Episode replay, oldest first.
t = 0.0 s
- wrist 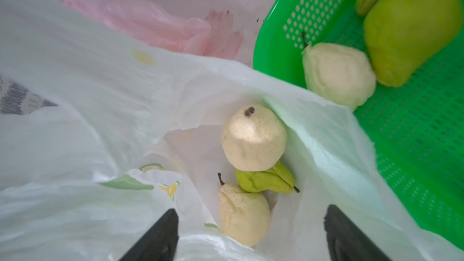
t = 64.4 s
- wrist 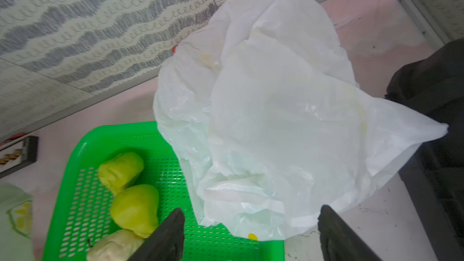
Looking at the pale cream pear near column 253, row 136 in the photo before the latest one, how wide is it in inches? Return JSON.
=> {"value_in": 2.8}
